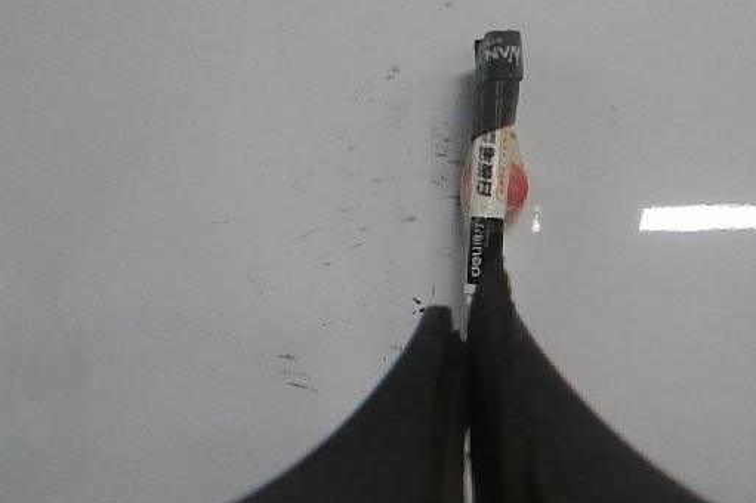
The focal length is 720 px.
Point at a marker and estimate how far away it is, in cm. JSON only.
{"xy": [493, 201], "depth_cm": 26.3}
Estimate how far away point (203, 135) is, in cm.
33.0
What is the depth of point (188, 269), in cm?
32.5
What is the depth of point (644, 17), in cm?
33.5
